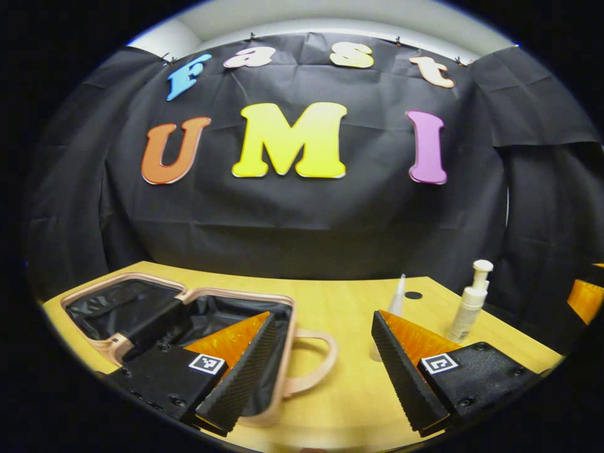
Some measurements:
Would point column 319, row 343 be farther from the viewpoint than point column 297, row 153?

no

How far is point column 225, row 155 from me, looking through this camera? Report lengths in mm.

566 mm

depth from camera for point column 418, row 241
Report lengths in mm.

553 mm

